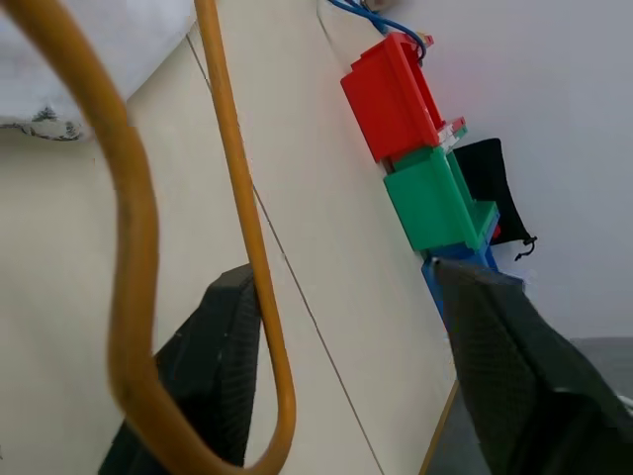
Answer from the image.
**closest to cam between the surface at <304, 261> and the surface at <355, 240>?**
The surface at <304, 261>.

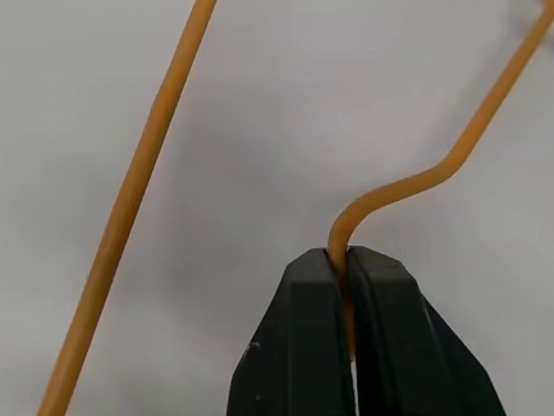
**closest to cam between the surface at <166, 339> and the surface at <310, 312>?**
The surface at <310, 312>.

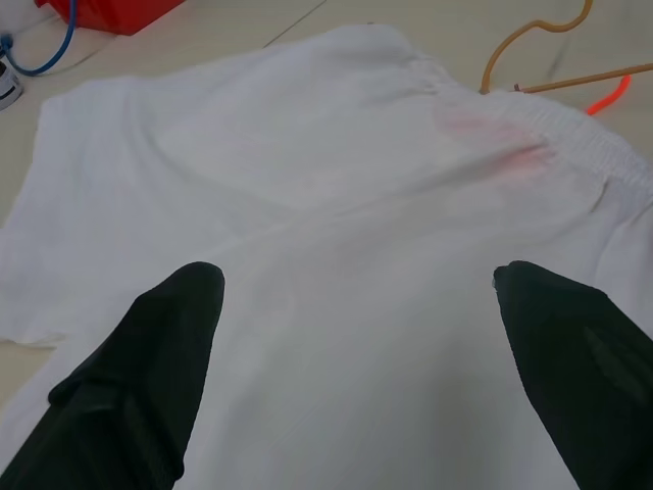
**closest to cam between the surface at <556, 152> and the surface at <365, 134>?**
The surface at <556, 152>.

